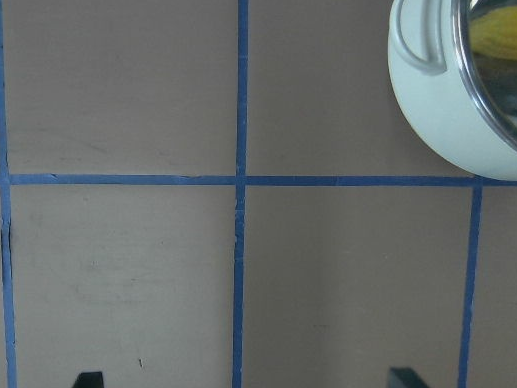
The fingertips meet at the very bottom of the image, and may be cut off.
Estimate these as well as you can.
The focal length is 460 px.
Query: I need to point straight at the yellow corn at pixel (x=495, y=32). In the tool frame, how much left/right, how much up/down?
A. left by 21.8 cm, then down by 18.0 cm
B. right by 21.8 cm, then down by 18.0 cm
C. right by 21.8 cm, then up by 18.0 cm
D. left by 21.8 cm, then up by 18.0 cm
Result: C
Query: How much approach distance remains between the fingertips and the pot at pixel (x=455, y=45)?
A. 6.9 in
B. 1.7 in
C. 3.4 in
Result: A
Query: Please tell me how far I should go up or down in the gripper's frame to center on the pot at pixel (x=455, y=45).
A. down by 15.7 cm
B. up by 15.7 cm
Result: B
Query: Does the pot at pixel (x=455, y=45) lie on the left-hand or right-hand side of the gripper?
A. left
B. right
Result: B
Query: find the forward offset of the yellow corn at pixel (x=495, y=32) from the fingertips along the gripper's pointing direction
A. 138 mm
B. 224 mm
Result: B
